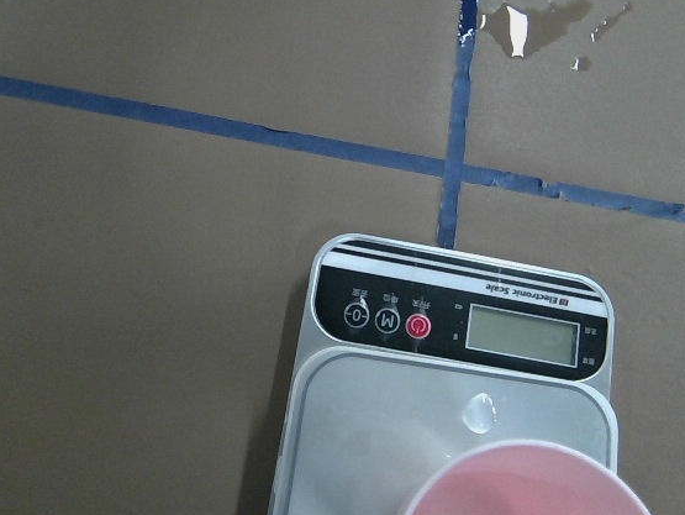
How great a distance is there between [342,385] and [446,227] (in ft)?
0.33

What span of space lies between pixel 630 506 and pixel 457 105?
211 millimetres

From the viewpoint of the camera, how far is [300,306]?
283 millimetres

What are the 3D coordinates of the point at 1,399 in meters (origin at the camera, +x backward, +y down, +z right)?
(-0.261, 0.065, -0.155)

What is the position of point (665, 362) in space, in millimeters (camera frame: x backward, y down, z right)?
(-296, 55, 170)

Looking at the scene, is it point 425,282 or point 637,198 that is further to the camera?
point 637,198

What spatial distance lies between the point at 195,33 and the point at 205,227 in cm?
10.6

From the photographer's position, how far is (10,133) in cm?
28.8

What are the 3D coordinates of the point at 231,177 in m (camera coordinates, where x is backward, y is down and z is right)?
(-0.294, -0.041, -0.056)

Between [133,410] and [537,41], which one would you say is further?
[537,41]

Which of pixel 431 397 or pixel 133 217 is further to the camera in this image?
pixel 133 217

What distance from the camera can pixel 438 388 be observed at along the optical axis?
25.8 centimetres

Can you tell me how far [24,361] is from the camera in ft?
0.87

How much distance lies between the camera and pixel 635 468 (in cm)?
28.3

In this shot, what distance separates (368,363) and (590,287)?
0.12 m

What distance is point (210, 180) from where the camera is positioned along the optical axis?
292 mm

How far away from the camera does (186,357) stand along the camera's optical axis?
0.895 ft

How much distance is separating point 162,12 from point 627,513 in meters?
0.31

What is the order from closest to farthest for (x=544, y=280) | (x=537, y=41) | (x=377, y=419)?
1. (x=377, y=419)
2. (x=544, y=280)
3. (x=537, y=41)

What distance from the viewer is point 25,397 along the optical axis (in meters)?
0.26

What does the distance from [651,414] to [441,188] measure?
15.9cm

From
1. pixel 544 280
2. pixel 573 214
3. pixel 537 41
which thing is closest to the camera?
pixel 544 280

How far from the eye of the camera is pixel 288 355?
0.28 metres
